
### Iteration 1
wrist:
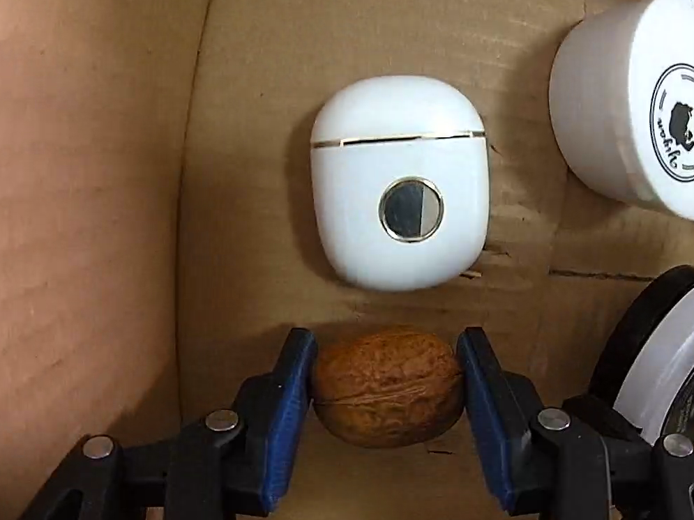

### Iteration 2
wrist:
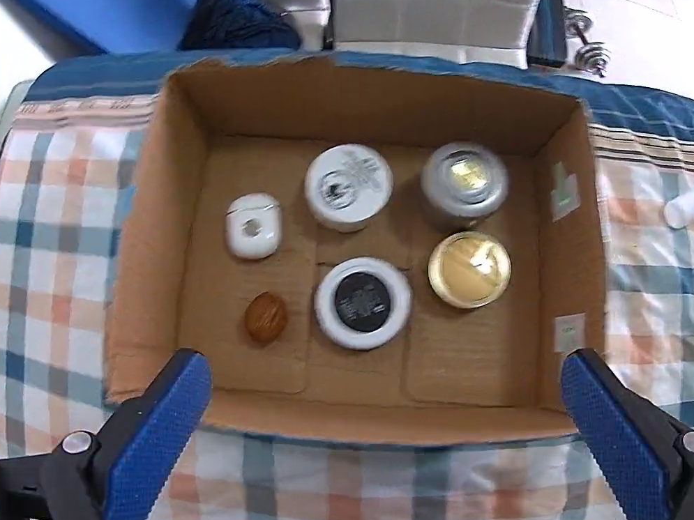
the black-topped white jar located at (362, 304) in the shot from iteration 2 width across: 8 centimetres
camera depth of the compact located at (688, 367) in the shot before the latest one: 9 centimetres
